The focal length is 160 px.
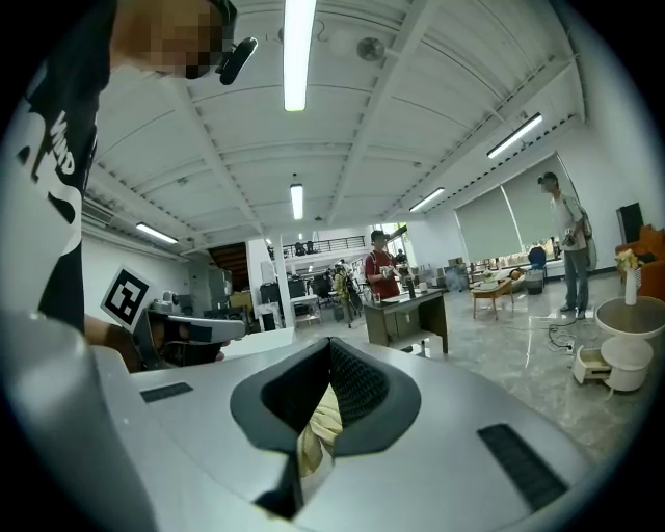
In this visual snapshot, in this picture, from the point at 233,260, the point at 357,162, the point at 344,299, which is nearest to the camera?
the point at 357,162

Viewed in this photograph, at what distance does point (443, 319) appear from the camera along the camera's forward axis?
1439mm

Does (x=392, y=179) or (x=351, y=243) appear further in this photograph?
(x=351, y=243)

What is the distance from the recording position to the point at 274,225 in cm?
403.5

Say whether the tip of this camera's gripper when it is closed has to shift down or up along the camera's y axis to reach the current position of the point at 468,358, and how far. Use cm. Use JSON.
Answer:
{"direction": "down", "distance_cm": 90.9}

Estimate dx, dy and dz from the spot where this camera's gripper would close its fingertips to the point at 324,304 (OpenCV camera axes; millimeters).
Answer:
(-243, 1159, 4340)

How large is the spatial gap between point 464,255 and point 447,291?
3.920ft

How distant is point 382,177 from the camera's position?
9.095ft

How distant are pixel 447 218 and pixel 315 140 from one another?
13.402ft

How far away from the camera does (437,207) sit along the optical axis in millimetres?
4023

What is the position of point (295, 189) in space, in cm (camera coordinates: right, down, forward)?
(-58.4, -113.9, 226.9)

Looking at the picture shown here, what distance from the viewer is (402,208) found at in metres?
3.916

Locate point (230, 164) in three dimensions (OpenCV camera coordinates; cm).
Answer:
(-145.0, -138.5, 176.2)

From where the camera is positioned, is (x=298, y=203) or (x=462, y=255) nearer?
(x=298, y=203)

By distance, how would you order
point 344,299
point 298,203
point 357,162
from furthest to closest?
point 344,299 → point 298,203 → point 357,162

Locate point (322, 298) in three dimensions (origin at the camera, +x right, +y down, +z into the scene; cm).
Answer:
(-30.3, 100.9, 436.4)

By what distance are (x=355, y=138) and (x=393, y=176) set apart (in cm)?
133.2

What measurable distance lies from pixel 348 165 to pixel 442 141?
1619 mm

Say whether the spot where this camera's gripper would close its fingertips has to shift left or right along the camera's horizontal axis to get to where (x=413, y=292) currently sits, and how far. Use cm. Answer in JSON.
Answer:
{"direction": "right", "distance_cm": 77.7}

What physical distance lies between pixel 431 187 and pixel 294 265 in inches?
163.50

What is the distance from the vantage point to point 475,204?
3097 millimetres

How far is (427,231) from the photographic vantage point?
14.099ft

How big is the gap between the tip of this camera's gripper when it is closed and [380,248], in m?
1.934

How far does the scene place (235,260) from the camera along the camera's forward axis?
14.865 feet

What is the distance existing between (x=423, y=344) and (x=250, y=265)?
4.345 m

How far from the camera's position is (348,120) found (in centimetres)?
149.4
